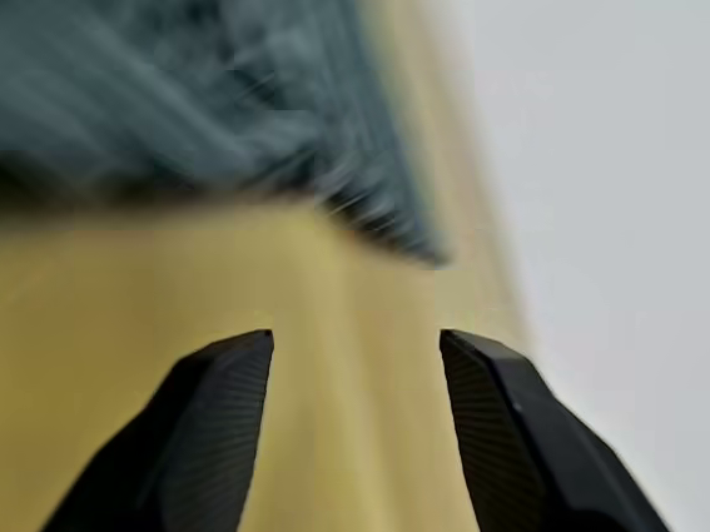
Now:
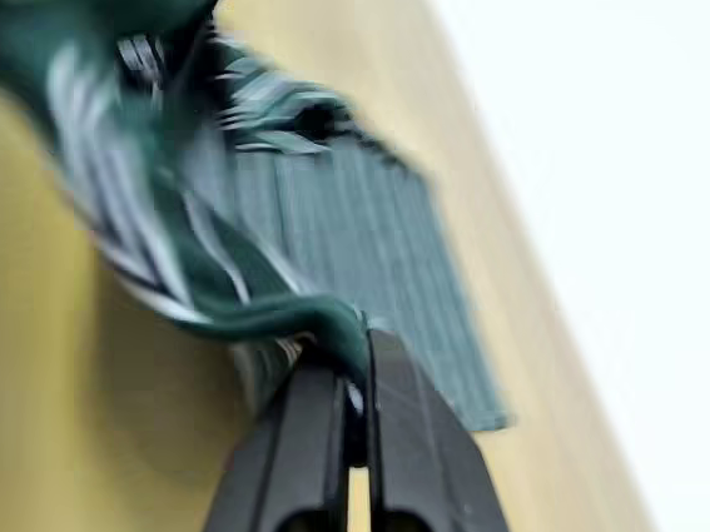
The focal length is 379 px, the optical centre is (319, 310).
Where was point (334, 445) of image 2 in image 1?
on the gripper
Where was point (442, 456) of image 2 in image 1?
on the gripper
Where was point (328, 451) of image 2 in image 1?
on the gripper
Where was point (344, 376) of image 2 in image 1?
on the gripper
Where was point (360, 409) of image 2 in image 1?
on the gripper
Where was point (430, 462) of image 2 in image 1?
on the gripper
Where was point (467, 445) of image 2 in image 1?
on the gripper
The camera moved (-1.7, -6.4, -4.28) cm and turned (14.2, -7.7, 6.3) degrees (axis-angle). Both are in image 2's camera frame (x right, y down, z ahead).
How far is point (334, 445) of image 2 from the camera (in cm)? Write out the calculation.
Match in image 1: it moves with the camera, so can't triangulate
Depth by eye ≈ 6.2 cm
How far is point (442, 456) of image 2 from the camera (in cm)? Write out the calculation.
Match in image 1: it moves with the camera, so can't triangulate
Depth by eye ≈ 6.0 cm
